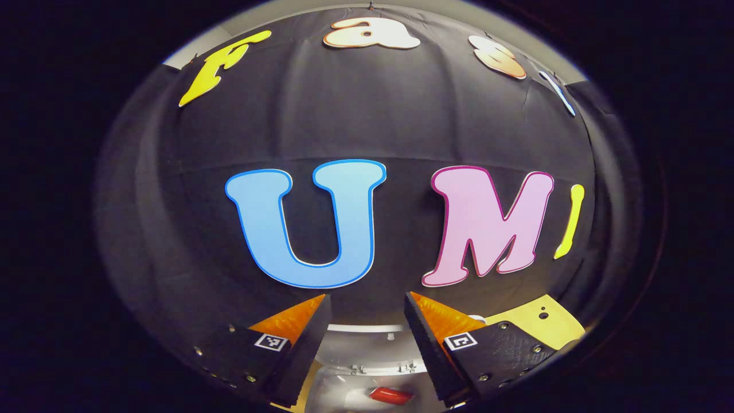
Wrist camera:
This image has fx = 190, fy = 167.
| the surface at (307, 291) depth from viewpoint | 0.393 metres |
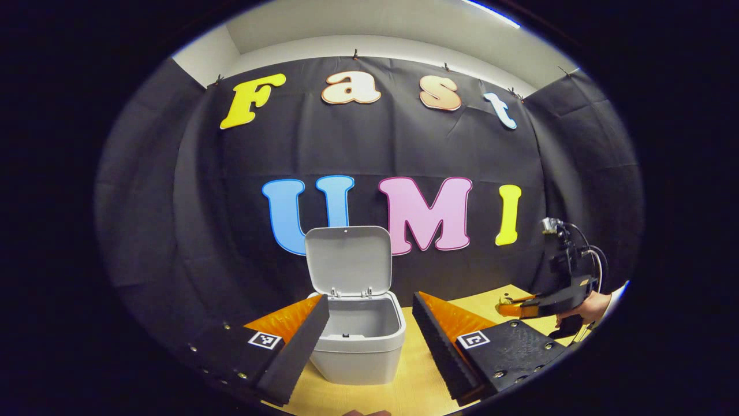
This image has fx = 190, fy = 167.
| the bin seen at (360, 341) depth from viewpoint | 0.229 metres |
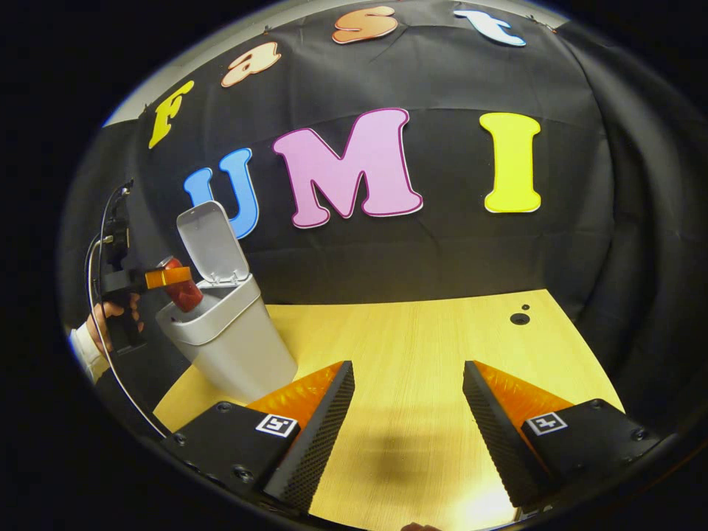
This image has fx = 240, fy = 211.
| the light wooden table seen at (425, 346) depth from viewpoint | 0.526 metres |
